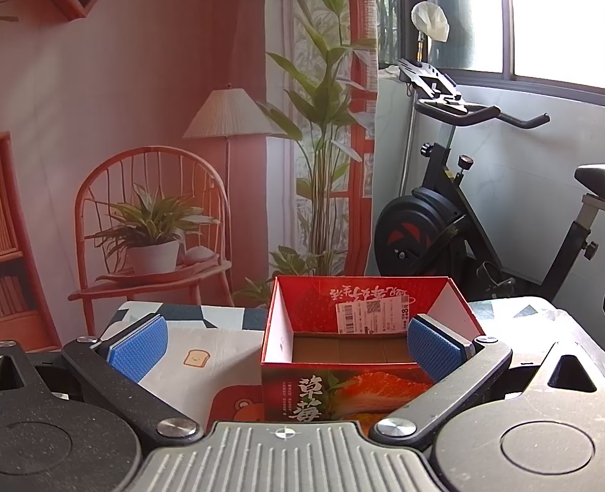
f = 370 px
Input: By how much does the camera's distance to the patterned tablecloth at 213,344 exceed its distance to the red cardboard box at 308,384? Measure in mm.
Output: 226 mm.
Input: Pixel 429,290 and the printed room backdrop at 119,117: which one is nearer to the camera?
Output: Pixel 429,290.
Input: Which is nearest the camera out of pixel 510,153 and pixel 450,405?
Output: Pixel 450,405.
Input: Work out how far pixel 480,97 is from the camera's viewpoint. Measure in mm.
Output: 1315 mm.
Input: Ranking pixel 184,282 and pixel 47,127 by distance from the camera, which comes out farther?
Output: Pixel 184,282.
